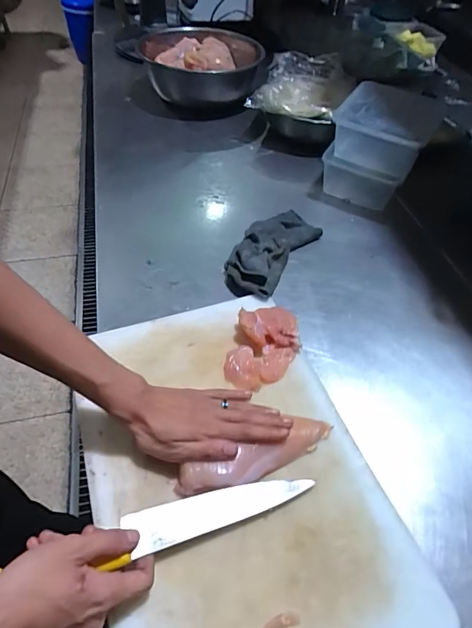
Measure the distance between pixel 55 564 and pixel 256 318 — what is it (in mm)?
351

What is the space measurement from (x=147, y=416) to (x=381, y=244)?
0.527 metres

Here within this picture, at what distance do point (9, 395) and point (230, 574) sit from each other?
129.4cm

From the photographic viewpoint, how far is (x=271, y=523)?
16.17 inches

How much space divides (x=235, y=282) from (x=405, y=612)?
449mm

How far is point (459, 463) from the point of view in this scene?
47.0 cm

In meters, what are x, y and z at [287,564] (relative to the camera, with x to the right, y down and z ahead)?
(0.050, 0.243, 0.389)

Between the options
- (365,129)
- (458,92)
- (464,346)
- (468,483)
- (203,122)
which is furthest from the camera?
(458,92)

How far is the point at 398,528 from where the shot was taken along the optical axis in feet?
1.380

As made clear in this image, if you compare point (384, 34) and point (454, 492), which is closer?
point (454, 492)

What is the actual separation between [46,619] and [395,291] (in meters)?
0.604

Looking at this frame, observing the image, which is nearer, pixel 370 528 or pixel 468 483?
pixel 370 528

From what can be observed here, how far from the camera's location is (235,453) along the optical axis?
422 millimetres

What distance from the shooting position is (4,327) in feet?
1.155

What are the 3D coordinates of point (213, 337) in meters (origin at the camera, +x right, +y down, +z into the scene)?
(-0.032, 0.034, 0.565)

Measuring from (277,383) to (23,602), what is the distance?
0.330 meters

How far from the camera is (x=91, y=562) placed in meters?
0.334

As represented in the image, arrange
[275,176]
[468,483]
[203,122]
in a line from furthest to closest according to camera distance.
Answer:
[203,122], [275,176], [468,483]

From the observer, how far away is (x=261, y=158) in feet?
3.041

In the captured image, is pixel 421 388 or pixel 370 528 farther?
pixel 421 388

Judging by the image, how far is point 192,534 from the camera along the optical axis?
38.5 centimetres

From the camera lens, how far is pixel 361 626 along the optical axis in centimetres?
36.1

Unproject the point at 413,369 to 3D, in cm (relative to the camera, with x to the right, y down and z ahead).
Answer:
(24.3, 7.6, 55.2)
